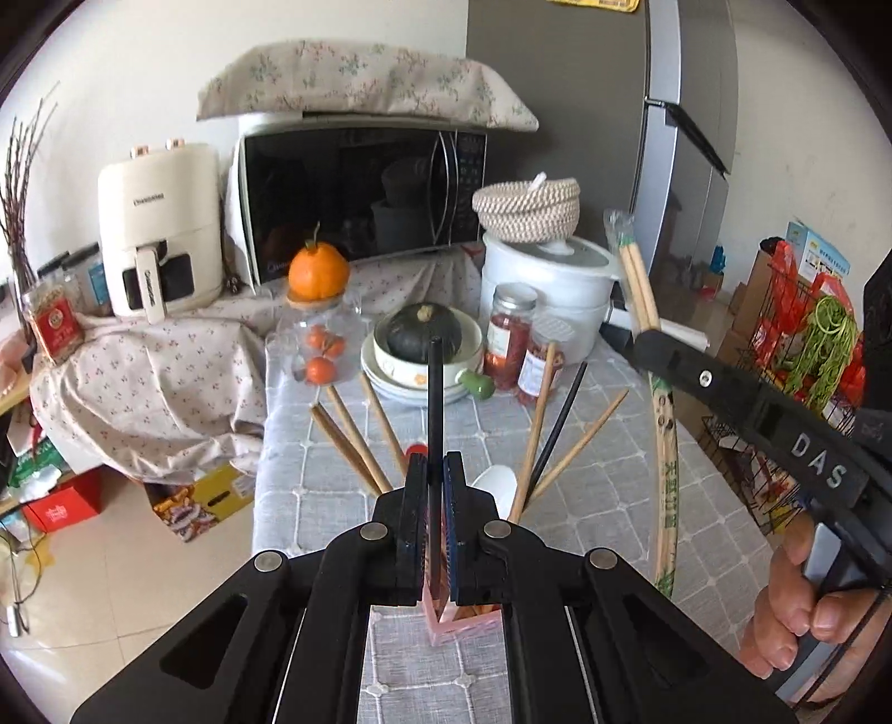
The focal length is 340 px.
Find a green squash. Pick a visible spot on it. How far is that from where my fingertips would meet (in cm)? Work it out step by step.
Where the fingertips would meet: pixel (435, 465), depth ≈ 13.1 cm
Green squash: pixel (410, 330), depth ≈ 43.2 cm
Ahead = object depth − fingertip depth = 43.2 − 13.1 = 30.1 cm
Right of the fingertips ≈ -3.2 cm
Down from the fingertips ≈ -9.3 cm
Total distance = √(ahead² + right² + down²) = √(30.1² + (-3.2)² + (-9.3)²) = 31.7 cm
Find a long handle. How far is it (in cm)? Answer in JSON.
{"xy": [379, 481], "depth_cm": 18.3}
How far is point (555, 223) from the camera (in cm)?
43.8
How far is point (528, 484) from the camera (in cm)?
20.1
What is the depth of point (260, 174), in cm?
38.0
